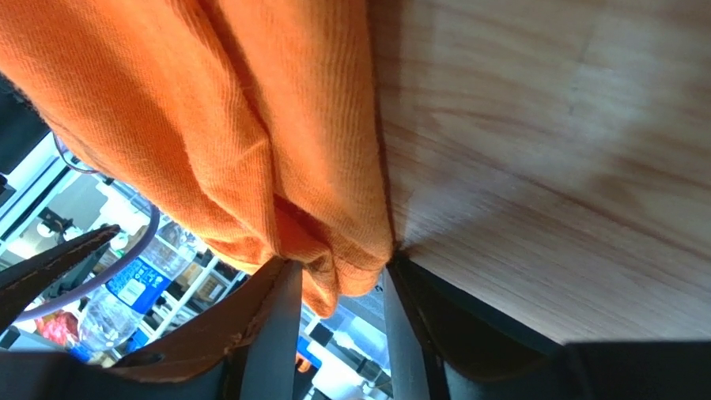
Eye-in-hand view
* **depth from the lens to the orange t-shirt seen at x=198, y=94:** 0.082 meters.
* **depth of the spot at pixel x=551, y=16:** 0.043 meters.
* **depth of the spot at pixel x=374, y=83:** 0.070 meters.
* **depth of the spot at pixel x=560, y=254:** 0.080 meters.
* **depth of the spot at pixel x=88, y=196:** 1.358 meters.
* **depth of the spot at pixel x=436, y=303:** 0.099 meters.
